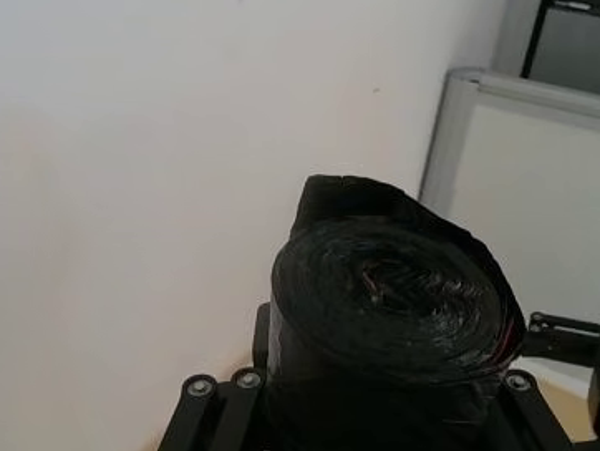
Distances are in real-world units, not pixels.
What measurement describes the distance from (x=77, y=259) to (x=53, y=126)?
0.186ft

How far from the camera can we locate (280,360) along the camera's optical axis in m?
0.12

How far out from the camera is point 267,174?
1.239 feet

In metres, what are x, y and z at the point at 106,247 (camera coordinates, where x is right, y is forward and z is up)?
(-0.077, 0.267, -0.009)

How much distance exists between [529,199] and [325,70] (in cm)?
42.8

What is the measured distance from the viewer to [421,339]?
0.11 m

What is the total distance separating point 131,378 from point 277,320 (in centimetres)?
22.3

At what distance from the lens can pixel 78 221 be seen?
245mm

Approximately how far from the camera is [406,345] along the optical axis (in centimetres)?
11.2

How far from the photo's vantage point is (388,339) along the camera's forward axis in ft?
0.37

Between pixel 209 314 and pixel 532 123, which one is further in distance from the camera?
pixel 532 123

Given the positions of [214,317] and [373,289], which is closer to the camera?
[373,289]

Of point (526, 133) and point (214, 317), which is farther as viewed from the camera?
point (526, 133)

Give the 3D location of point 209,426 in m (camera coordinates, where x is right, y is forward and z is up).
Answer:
(-0.019, 0.140, -0.044)

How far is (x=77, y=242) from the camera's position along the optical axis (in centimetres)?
24.9

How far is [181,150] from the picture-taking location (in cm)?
29.0

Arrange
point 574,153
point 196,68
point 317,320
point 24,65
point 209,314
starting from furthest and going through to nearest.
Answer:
point 574,153, point 209,314, point 196,68, point 24,65, point 317,320

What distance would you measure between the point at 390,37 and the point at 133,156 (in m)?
0.29

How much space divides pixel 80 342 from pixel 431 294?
192 millimetres

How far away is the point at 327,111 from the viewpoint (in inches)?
16.76

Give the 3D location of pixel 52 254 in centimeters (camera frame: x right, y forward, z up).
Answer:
(-8.8, 23.7, -1.1)

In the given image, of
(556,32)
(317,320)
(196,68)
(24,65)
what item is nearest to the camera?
(317,320)
